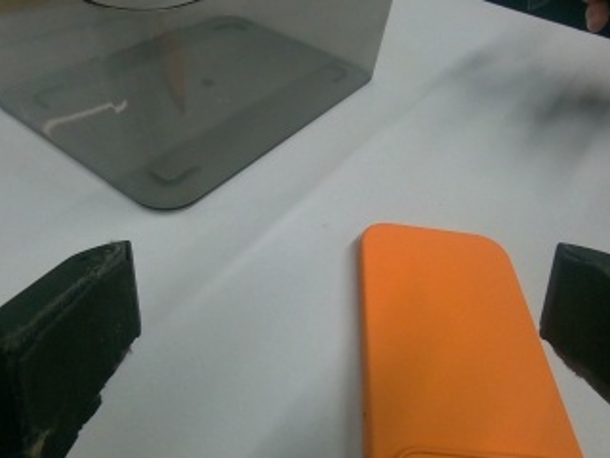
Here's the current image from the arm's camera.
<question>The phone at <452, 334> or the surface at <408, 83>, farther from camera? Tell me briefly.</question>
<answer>Probably the surface at <408, 83>.</answer>
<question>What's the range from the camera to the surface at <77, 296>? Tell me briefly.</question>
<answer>About 2.6 inches from the camera.</answer>
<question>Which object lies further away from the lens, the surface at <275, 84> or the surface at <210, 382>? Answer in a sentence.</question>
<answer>It's the surface at <275, 84>.</answer>
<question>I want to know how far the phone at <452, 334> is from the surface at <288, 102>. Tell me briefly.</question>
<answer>Estimated: 6.1 inches.</answer>
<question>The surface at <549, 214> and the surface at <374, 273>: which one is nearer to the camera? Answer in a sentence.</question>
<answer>That's the surface at <374, 273>.</answer>
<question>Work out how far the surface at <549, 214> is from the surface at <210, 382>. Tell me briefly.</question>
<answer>roughly 8.5 inches</answer>
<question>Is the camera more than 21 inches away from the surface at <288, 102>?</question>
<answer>no</answer>
